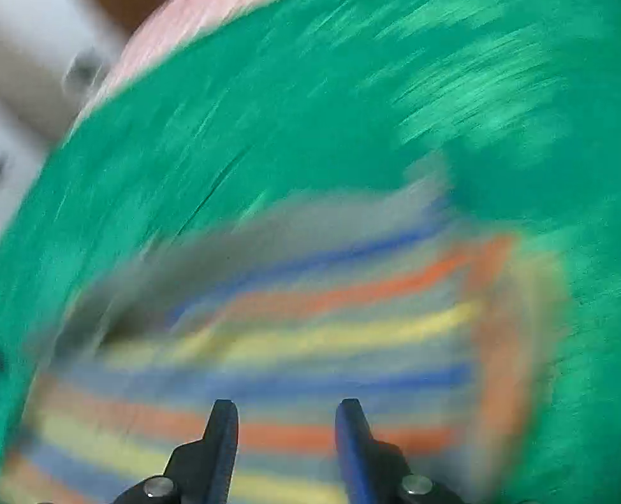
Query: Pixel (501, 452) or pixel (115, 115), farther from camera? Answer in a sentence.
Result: Between pixel (501, 452) and pixel (115, 115), the object deeper in the scene is pixel (115, 115).
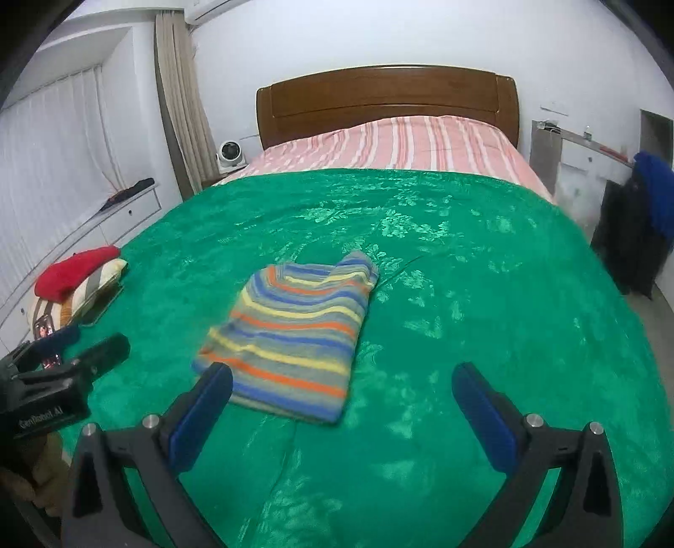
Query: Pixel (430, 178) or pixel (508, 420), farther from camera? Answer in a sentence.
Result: Between pixel (430, 178) and pixel (508, 420), the object deeper in the scene is pixel (430, 178).
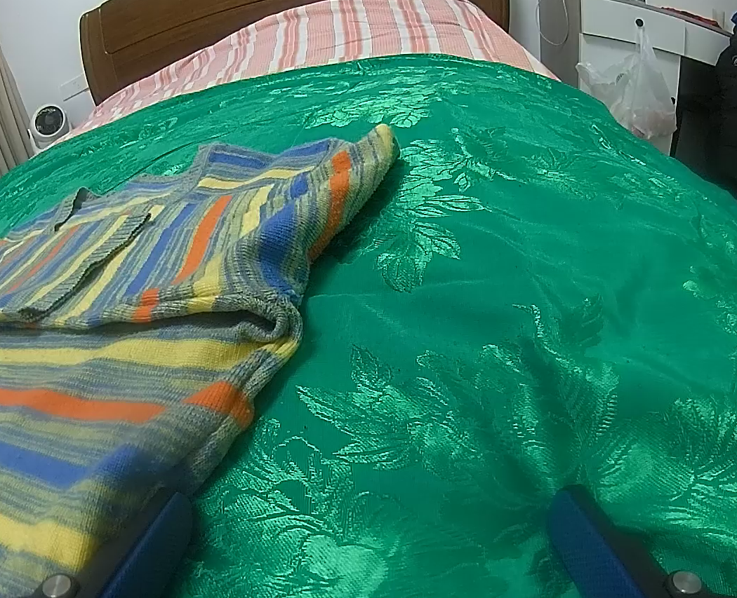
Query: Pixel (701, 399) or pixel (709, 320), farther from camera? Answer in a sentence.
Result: Between pixel (701, 399) and pixel (709, 320), the object deeper in the scene is pixel (709, 320).
